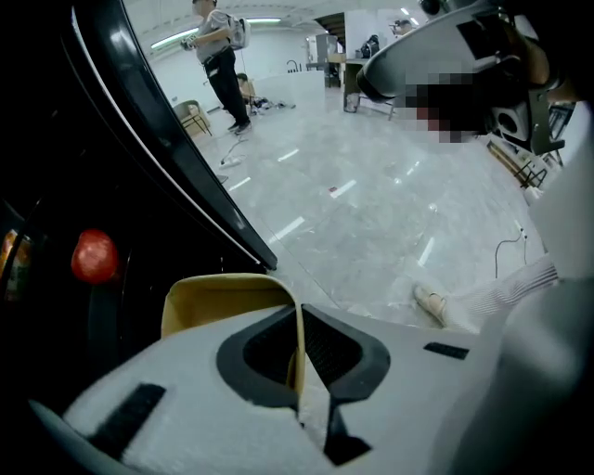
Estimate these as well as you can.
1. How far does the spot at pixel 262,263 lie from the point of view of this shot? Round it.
Approx. 19in
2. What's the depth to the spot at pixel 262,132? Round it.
Approx. 51in
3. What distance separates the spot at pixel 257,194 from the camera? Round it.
Approx. 31in
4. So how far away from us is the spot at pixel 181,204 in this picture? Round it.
Approx. 7in
